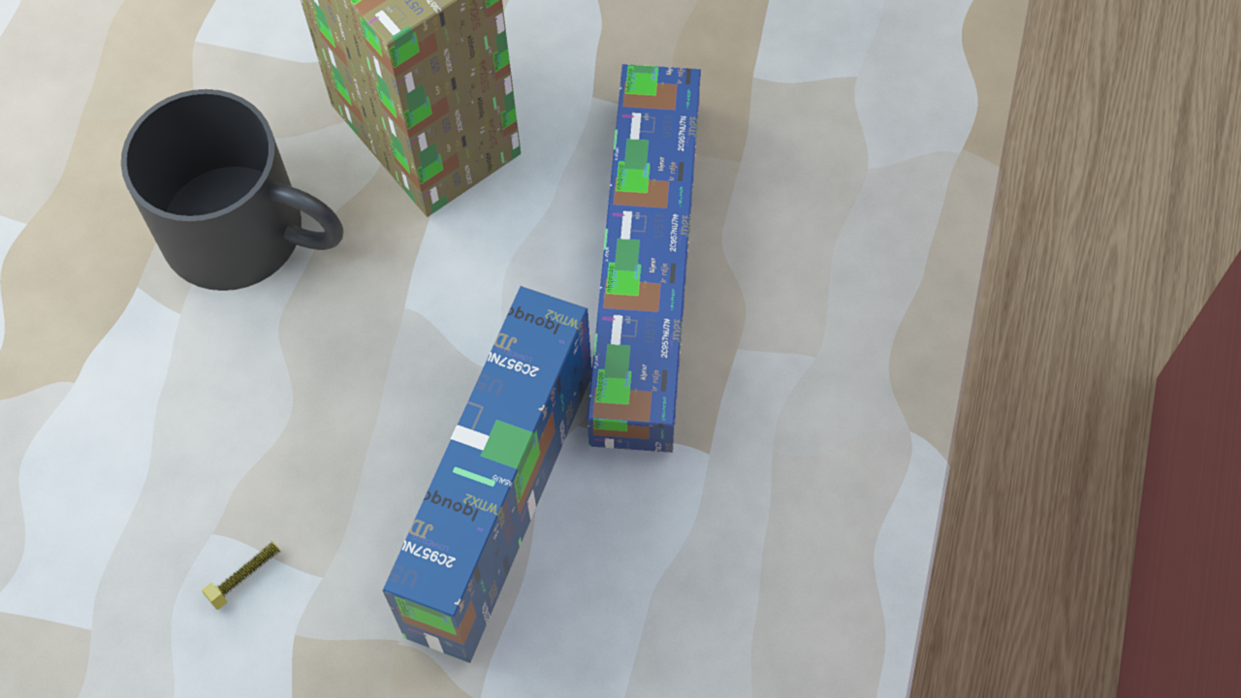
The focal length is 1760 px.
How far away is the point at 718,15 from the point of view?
105.0 cm

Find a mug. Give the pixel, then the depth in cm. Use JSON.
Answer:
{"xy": [209, 174], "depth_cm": 100.4}

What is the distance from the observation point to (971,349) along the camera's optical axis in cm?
162.9

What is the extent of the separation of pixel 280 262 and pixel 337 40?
0.443 feet

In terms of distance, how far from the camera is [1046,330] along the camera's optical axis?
1.637 meters

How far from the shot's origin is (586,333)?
89.4 centimetres

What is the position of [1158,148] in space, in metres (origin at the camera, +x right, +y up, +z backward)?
(0.525, 0.195, -1.717)

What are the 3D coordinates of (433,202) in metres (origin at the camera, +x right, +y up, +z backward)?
(-0.105, 0.082, -0.986)

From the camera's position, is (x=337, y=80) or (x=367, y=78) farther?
(x=337, y=80)

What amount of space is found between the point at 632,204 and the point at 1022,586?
28.85 inches

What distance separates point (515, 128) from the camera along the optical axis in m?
0.983

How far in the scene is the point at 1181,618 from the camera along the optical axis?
1320mm

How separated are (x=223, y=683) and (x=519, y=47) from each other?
0.406 m

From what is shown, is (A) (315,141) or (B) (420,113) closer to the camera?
(B) (420,113)

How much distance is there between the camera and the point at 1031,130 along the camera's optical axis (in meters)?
1.727

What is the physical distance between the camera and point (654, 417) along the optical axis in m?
0.900

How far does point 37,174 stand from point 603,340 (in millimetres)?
352

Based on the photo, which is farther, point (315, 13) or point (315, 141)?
point (315, 141)
